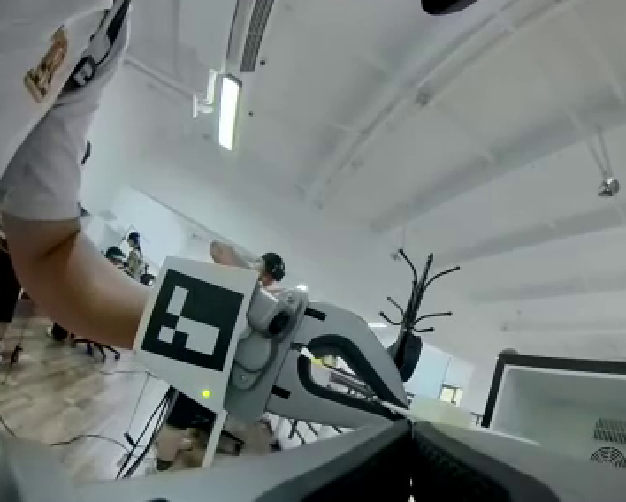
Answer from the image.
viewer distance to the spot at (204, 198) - 4.46 meters.
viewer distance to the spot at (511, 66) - 1.60 meters.
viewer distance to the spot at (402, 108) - 2.47 meters.
